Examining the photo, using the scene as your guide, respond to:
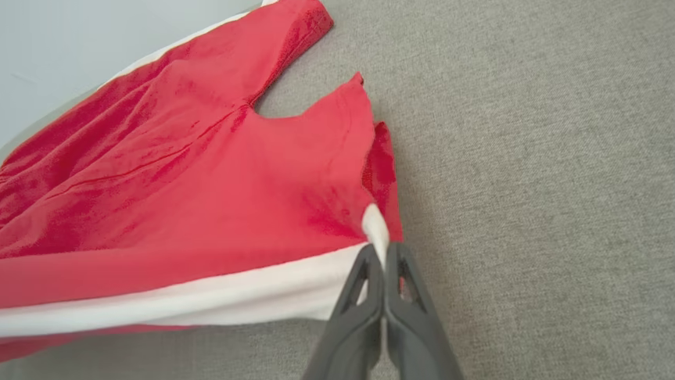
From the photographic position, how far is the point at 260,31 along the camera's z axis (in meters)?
0.330

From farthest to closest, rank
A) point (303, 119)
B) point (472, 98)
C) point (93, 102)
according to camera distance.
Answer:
point (93, 102) > point (303, 119) > point (472, 98)

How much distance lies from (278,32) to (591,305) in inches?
11.00

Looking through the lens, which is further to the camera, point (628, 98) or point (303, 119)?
point (303, 119)

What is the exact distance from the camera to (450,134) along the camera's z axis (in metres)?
0.196

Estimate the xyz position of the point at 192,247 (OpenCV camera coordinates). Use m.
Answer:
(-0.074, 0.030, 0.207)

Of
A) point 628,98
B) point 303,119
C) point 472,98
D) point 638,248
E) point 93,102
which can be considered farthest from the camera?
point 93,102

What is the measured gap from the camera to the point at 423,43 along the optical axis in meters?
0.249

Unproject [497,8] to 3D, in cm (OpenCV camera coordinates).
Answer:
(9.7, -11.1, 23.7)

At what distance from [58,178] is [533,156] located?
0.345 m

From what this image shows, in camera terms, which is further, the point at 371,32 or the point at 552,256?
the point at 371,32

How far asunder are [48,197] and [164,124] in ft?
0.304

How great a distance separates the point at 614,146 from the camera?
5.99 inches

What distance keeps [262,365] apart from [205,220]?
9.1 cm

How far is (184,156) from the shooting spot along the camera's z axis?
280 millimetres

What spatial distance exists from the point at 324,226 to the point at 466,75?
11.5cm

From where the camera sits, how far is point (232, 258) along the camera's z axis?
0.627ft

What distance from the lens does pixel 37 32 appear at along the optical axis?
742 mm

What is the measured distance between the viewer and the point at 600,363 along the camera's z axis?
0.113 m

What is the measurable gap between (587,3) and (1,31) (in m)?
0.897

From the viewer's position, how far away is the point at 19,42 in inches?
29.87

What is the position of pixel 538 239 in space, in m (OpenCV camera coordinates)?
(0.082, 0.020, 0.146)
